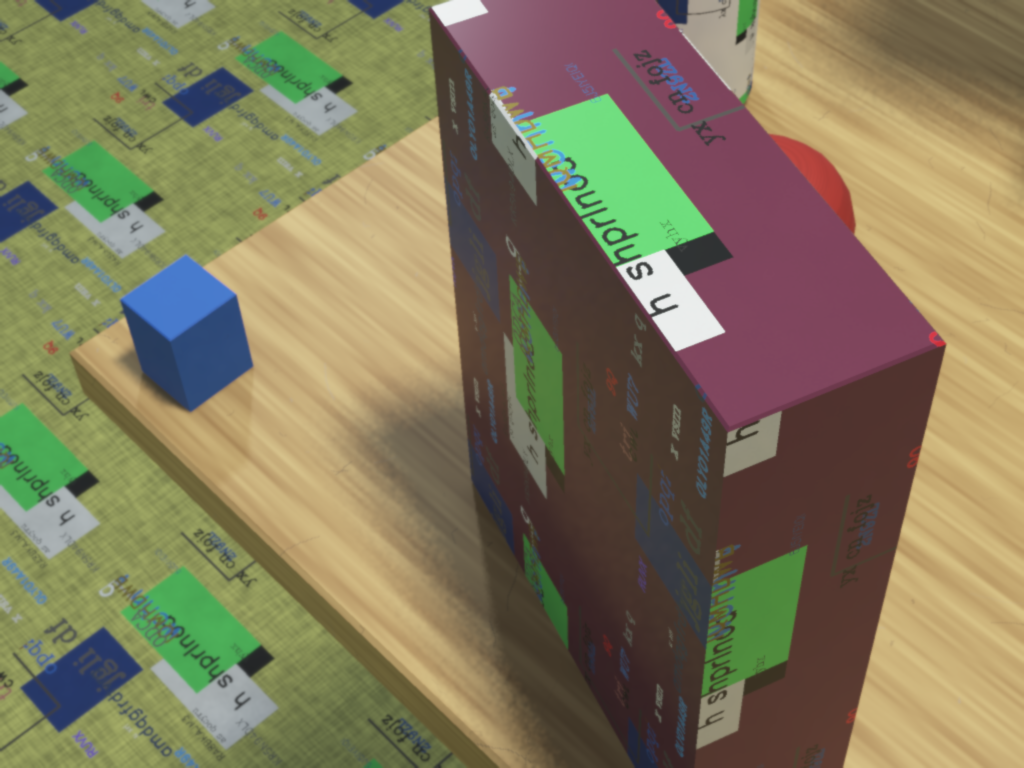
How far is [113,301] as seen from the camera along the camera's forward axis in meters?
1.90

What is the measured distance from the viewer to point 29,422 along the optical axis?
1795 mm

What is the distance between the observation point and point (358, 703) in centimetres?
157.0

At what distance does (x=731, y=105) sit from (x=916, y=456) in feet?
0.34

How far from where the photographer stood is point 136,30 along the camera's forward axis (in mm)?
2201

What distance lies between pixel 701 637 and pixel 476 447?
185 mm

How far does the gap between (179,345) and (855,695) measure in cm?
28.4

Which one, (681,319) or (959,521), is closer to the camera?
(681,319)

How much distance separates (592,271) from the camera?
16.77 inches

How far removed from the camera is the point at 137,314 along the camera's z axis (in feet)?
2.13

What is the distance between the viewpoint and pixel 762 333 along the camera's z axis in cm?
39.6

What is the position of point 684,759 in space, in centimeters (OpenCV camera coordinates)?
(5.1, 11.1, 50.9)

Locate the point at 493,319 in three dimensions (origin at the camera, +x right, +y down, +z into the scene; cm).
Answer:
(-0.6, -2.0, 53.2)

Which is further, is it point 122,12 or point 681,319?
point 122,12

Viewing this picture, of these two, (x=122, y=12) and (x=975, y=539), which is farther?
(x=122, y=12)

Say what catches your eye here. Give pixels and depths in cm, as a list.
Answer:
- block (188, 332): 64.6 cm

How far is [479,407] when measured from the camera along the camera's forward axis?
592 millimetres

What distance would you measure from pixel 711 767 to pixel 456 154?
0.20 m
